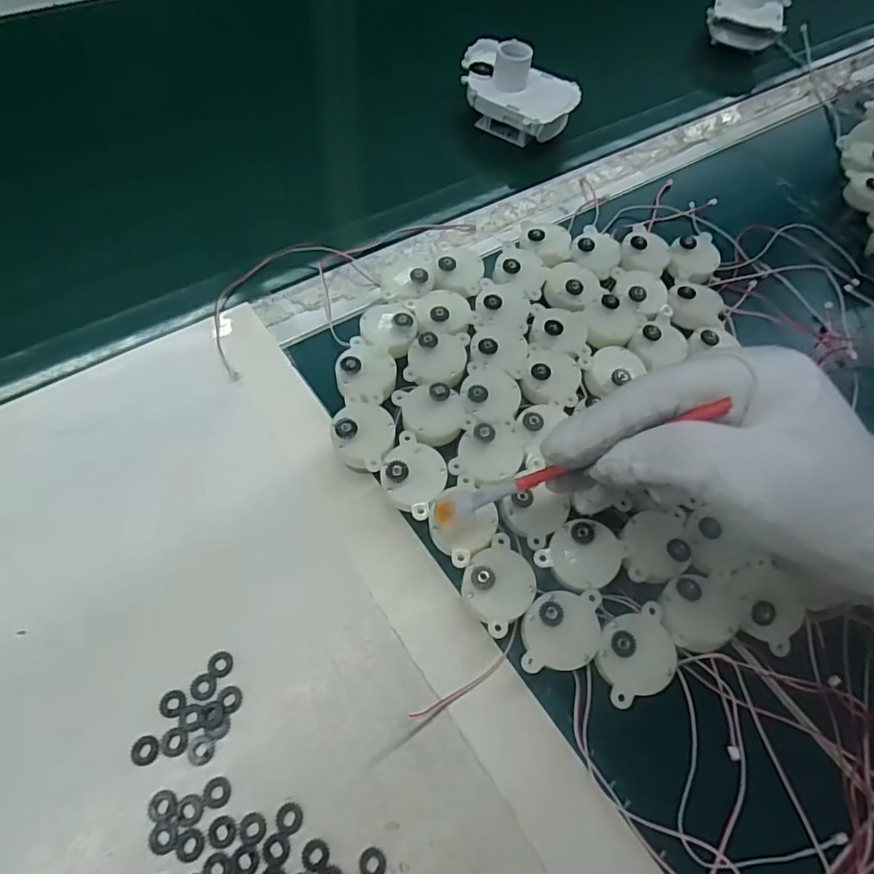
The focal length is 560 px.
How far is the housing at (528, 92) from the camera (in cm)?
44.6
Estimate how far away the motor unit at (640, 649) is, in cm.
24.7
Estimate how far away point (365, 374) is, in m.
0.29
